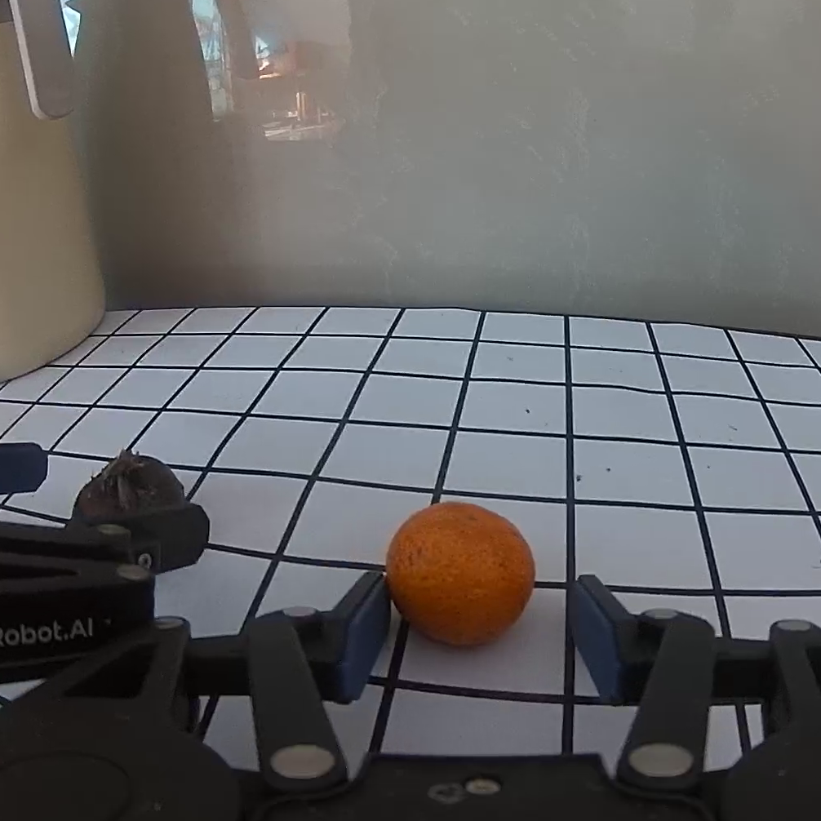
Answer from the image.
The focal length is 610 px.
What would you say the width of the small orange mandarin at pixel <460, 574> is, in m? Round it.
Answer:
0.04
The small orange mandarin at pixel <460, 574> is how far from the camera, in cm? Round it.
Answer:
13
